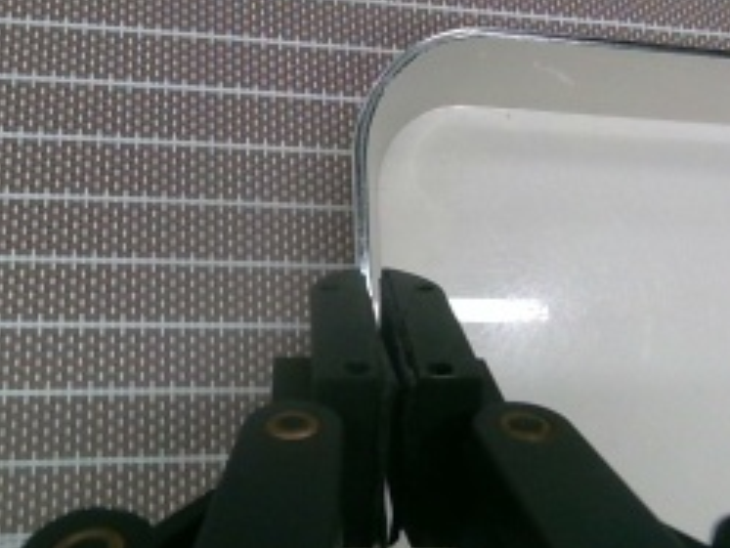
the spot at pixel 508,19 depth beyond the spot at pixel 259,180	0.026 m
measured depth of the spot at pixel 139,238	0.124 m
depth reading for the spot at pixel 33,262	0.118 m
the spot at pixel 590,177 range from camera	0.152 m
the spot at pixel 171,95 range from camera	0.132 m
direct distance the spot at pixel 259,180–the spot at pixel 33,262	0.048 m
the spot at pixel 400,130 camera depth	0.142 m
